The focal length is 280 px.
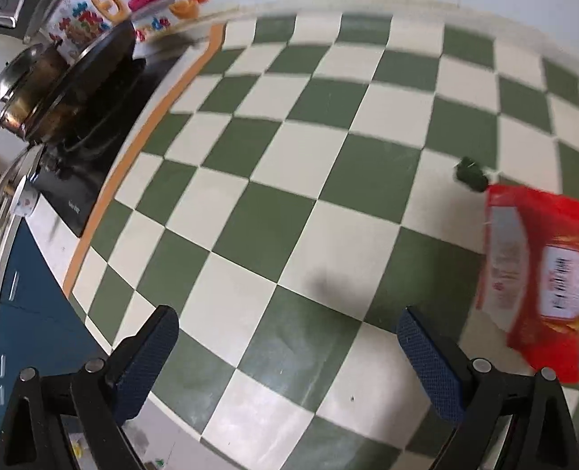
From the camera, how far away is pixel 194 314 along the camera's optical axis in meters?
0.224

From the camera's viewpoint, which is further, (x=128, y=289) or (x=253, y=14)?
(x=253, y=14)

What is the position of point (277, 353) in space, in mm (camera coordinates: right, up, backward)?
(-9, -89, -191)

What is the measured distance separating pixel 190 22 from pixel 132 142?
31.5 centimetres

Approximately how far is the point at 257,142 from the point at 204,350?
210 mm

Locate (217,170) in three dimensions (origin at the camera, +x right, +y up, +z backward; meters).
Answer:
(-0.077, 0.069, -0.280)

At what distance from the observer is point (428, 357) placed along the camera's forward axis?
0.086 meters

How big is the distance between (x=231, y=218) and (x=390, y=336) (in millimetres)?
171

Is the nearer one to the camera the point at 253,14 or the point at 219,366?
the point at 219,366

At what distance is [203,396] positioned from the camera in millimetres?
192

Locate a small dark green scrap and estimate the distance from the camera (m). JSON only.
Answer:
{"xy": [471, 175], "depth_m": 0.194}

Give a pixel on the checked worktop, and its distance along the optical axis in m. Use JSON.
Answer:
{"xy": [328, 175], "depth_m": 0.237}

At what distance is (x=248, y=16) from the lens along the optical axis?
377 millimetres

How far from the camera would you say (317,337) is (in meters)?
0.188

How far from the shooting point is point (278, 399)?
6.97 inches

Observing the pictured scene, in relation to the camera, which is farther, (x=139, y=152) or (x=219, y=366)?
(x=139, y=152)

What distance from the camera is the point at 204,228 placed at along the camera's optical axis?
25.5 cm

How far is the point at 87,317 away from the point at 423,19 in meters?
0.611

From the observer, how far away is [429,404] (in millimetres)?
145
